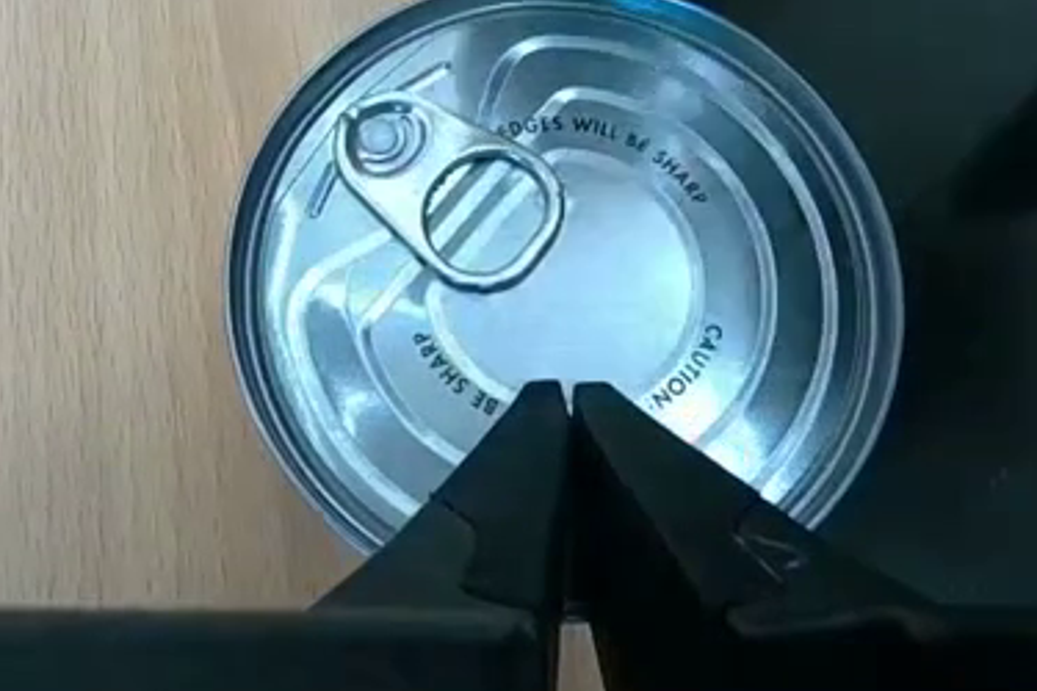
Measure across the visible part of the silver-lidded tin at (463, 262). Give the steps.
Physical size ≈ 9.2 cm
Opposite edges: (231, 277), (890, 235)
Size in pixels = √((890 - 231)² + (277 - 235)²) = 660 px
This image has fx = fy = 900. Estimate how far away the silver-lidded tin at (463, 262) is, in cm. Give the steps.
Depth = focal length · physical size / size in pixels = 900 · 9.2 / 660 = 12.5 cm
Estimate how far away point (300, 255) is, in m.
0.122
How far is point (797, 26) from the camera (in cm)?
19.6
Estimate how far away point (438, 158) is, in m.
0.124
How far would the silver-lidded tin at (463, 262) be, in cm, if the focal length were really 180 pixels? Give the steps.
Depth = focal length · physical size / size in pixels = 180 · 9.2 / 660 = 2.5 cm
